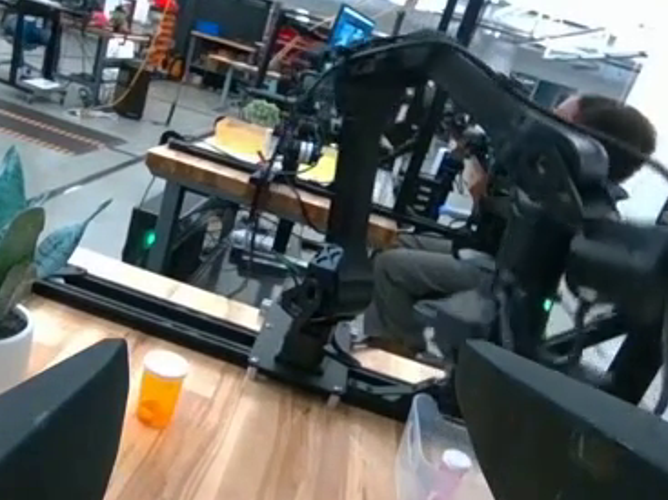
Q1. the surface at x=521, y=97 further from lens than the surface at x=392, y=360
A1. no

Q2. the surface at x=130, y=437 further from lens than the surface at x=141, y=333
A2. no

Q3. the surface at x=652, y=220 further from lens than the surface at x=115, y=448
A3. yes

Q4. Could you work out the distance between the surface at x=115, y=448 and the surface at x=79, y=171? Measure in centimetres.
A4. about 416.8 cm

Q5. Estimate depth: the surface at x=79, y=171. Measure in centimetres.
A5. about 385.3 cm

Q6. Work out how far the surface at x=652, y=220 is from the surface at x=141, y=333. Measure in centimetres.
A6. about 57.7 cm

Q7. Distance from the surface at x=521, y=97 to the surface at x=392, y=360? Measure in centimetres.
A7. about 40.7 cm

